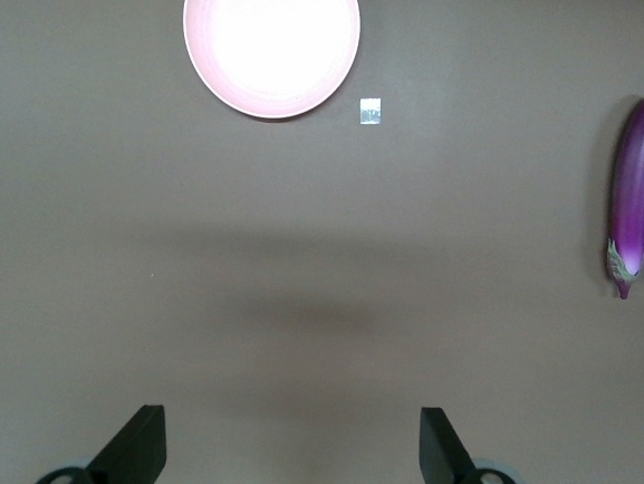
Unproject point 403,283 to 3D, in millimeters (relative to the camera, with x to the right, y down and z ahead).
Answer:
(106, 54, 563)

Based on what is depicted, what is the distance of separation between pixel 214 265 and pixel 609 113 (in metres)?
0.524

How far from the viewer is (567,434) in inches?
23.61

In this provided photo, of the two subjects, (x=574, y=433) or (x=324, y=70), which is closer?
(x=324, y=70)

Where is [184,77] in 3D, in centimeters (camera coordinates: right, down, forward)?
(-16.4, -19.6, 51.8)

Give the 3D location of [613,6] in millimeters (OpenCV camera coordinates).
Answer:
(335, -271, 501)

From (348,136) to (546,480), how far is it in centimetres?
56.2

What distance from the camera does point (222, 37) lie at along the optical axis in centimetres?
50.5

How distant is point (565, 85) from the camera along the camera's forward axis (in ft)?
1.698

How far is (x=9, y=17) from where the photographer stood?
508 mm

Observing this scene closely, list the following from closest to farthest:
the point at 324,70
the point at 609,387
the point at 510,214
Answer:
the point at 324,70 → the point at 510,214 → the point at 609,387

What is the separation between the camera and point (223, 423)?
60.4 centimetres

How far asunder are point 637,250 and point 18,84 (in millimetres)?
782

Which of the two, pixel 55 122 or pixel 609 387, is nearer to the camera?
pixel 55 122

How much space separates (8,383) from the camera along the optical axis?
1.960 feet

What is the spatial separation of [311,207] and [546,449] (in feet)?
1.569

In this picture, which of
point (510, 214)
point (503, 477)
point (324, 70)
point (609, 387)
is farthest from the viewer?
point (609, 387)

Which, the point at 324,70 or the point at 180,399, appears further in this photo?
the point at 180,399

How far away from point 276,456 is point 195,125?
0.466 m

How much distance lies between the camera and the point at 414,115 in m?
0.525

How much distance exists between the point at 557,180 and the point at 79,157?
59.6 centimetres

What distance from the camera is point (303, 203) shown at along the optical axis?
54.6cm

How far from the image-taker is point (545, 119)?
0.525 m
